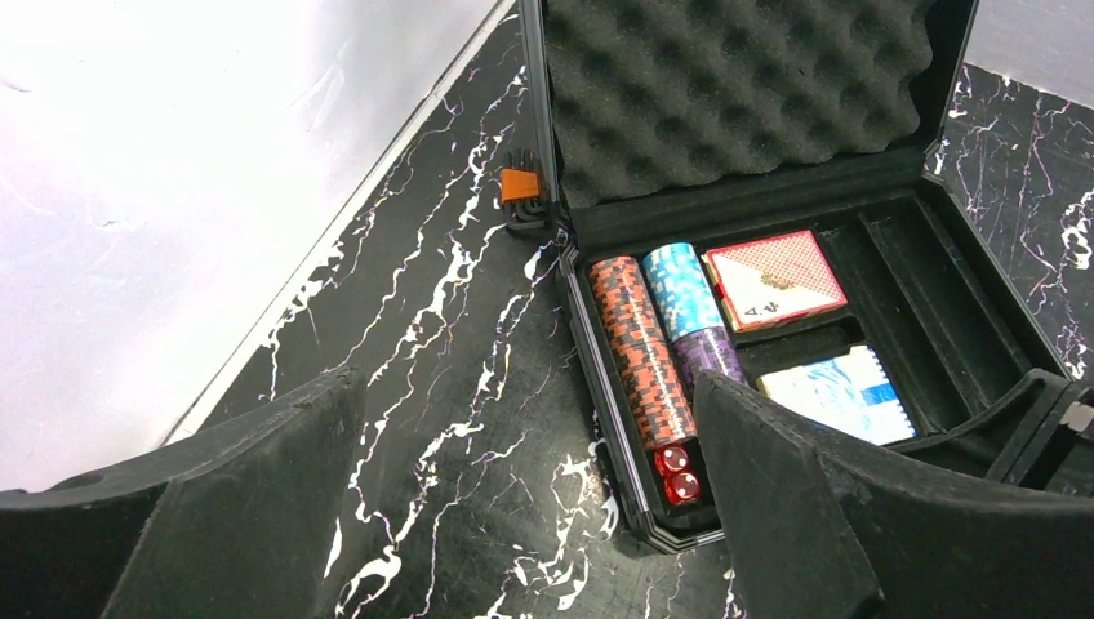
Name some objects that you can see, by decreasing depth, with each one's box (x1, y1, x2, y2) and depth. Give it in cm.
- black poker case: [506, 0, 1094, 561]; 40.0 cm
- blue poker chip: [642, 242, 724, 342]; 38.9 cm
- purple poker chip: [671, 326, 746, 397]; 37.6 cm
- red dice: [654, 445, 689, 478]; 36.3 cm
- red dice: [664, 471, 701, 506]; 35.7 cm

